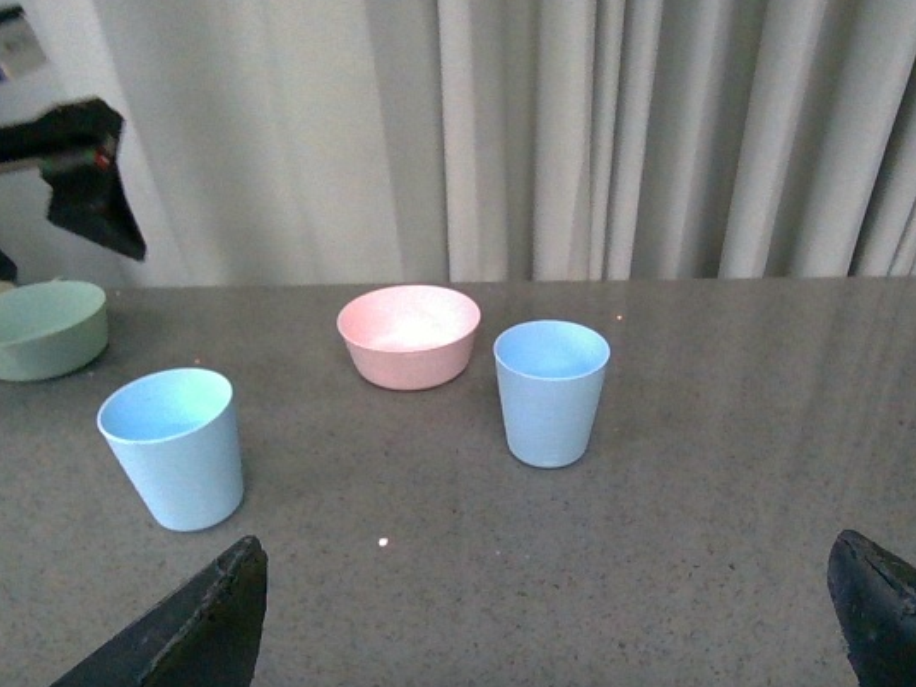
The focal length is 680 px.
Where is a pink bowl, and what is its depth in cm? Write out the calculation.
Location: (407, 335)
Opposite edges: (342, 337), (474, 337)
Size in the image = 474 - 342 = 132 px
Physical size: about 11.1 cm
Distance = focal length * physical size / size in the image = 680 * 11.1 / 132 = 57.2 cm
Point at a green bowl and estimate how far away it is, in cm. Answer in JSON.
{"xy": [65, 330], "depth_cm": 57.5}
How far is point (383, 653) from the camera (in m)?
0.35
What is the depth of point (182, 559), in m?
0.41
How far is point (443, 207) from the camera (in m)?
0.71
